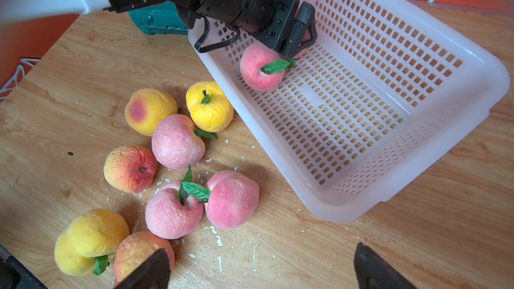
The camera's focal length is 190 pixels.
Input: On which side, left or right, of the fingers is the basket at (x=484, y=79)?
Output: right
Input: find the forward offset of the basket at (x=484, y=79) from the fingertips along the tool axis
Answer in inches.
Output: 6.6
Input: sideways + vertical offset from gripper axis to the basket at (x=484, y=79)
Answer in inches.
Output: right by 9.9 / up by 2.2
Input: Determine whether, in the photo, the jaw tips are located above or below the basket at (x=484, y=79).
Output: below
